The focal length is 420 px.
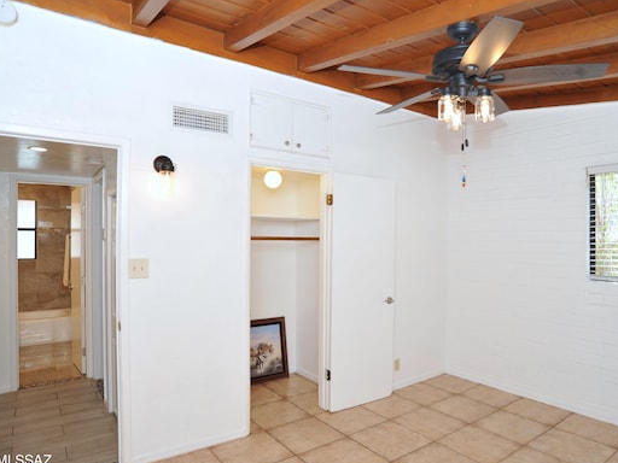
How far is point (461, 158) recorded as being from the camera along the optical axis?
14.5 ft

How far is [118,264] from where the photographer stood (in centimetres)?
278

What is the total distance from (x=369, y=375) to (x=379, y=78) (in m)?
2.60

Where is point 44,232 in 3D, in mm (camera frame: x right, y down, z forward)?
(-4086, 7, 6785)

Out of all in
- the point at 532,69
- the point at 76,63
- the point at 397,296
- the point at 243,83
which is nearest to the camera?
the point at 532,69

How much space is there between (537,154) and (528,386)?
2184mm

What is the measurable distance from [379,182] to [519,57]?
5.06ft

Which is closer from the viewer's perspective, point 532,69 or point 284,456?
point 532,69

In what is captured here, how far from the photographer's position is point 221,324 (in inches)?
122

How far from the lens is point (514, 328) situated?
3981 mm

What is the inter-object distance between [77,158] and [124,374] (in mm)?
1756

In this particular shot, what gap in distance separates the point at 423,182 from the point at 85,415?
147 inches

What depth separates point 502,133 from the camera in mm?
4073

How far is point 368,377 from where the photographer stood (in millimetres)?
3798

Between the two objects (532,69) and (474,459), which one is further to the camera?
(474,459)

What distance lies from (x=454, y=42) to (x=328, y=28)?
2.92ft

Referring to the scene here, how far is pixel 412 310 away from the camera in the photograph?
4242 mm

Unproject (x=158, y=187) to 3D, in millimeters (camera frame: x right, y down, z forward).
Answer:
(-987, -292, 2844)

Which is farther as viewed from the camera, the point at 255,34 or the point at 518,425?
the point at 518,425

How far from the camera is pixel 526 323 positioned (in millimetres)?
3886

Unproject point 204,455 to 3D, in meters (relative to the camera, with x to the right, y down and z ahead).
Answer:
(-0.70, 1.52, 2.93)

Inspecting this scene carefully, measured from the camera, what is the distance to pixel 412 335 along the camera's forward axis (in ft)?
13.9

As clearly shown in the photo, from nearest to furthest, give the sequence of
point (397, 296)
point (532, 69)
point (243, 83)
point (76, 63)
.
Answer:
point (532, 69), point (76, 63), point (243, 83), point (397, 296)
